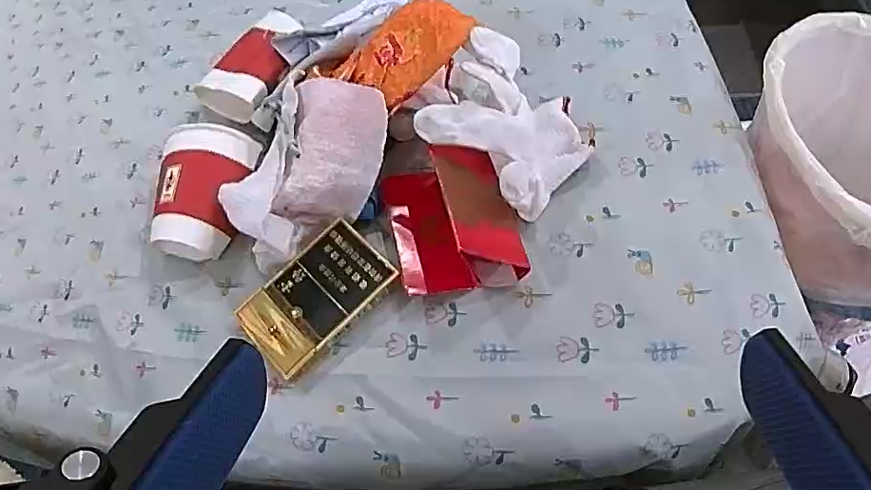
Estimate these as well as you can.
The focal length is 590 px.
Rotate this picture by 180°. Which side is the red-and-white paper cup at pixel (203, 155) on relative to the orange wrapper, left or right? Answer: right
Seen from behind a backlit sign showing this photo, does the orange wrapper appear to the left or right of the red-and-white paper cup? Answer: left
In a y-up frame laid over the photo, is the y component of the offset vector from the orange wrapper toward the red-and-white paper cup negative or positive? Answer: negative
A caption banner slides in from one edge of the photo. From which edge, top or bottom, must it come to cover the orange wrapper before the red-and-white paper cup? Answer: top
